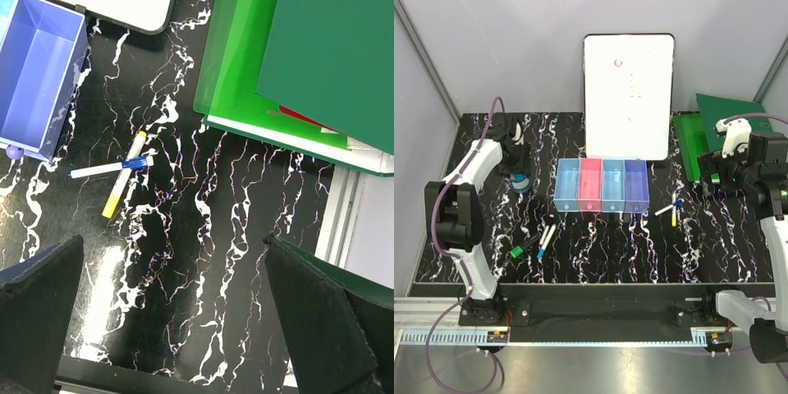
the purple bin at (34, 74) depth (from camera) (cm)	40.6
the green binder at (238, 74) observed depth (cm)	46.2
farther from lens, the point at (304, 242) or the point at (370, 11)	point at (304, 242)
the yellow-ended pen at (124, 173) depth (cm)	42.1
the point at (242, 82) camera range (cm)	46.2
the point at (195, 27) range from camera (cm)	45.9
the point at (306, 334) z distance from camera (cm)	10.5
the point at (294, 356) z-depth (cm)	11.6
